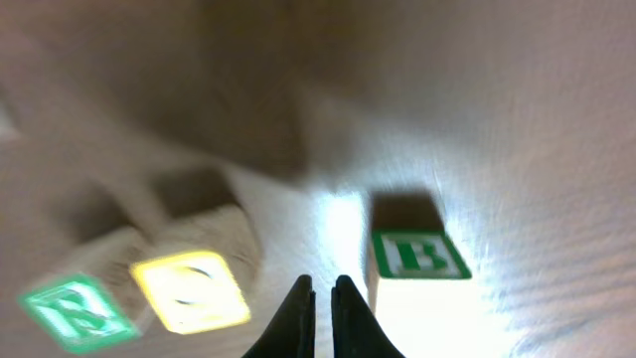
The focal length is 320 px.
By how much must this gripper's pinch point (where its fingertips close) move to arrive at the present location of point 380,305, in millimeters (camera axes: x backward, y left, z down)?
(-11, -21, 8)

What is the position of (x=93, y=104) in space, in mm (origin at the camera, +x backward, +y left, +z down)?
(-114, 81, -27)

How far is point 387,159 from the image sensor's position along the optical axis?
0.117m

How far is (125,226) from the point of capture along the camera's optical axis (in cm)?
13.2

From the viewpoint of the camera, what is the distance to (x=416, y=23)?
3.97 inches

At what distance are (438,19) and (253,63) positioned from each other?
0.060 metres

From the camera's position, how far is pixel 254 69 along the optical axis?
10.7 centimetres

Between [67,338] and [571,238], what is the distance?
0.194m

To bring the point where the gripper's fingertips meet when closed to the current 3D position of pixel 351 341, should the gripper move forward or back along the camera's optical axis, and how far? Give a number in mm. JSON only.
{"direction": "back", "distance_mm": 33}

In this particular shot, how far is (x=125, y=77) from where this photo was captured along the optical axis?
0.361 ft

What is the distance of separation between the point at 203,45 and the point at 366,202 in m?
0.079

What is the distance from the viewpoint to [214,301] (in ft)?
0.349

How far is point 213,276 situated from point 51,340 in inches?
4.83

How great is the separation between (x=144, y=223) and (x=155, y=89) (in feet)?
0.181

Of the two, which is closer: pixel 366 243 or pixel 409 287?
pixel 409 287

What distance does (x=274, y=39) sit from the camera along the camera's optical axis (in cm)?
10.4

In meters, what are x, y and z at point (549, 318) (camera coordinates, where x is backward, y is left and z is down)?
(-0.141, -0.101, 0.062)

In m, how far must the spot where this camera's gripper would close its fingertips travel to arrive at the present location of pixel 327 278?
0.044

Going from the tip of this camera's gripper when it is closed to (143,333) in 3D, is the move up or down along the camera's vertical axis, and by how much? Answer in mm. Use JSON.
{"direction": "down", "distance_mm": 40}

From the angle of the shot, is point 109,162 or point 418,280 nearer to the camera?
point 418,280

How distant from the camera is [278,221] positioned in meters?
0.128

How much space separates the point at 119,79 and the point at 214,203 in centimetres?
5.4

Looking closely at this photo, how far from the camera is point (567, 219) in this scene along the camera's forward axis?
12.3 cm

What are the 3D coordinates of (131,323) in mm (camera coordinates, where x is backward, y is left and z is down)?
(-113, 67, 51)

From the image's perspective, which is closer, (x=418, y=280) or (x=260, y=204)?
(x=418, y=280)
